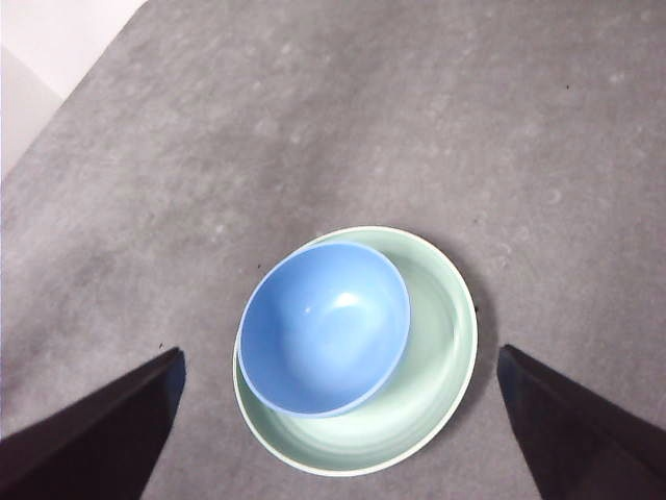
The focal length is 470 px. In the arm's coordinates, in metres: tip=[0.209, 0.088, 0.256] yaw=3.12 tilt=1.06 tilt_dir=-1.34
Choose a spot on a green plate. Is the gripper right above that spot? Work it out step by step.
Green plate: pixel (437, 385)
Where the gripper would land: below the image
Offset right in the image ≈ -0.023 m
Offset up in the image ≈ 0.075 m
Image right, in the arm's axes = (cos(yaw), sin(yaw)) = (cos(3.12), sin(3.12)) = (-1.000, 0.022)
Image up, in the arm's axes = (-sin(yaw), cos(yaw)) = (-0.022, -1.000)
Move = offset right × image right + offset up × image up = -0.023 × (-1.000, 0.022) + 0.075 × (-0.022, -1.000) = (0.021, -0.076) m
New position = tip + move = (0.209, 0.088) + (0.021, -0.076) = (0.230, 0.012) m
Distance to move = √(0.021² + (-0.076)²) = 0.079 m
Lined up (within 0.02 m)? 0.079 ≥ 0.02, so no
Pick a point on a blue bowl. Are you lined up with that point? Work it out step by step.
Blue bowl: pixel (325, 328)
Where the gripper would land: below the image
Offset right in the image ≈ -0.111 m
Offset up in the image ≈ 0.133 m
Image right, in the arm's axes = (cos(yaw), sin(yaw)) = (cos(3.12), sin(3.12)) = (-1.000, 0.022)
Image up, in the arm's axes = (-sin(yaw), cos(yaw)) = (-0.022, -1.000)
Move = offset right × image right + offset up × image up = -0.111 × (-1.000, 0.022) + 0.133 × (-0.022, -1.000) = (0.108, -0.135) m
New position = tip + move = (0.209, 0.088) + (0.108, -0.135) = (0.317, -0.047) m
Distance to move = √(0.108² + (-0.135)²) = 0.173 m
Lined up (within 0.02 m)? 0.173 ≥ 0.02, so no
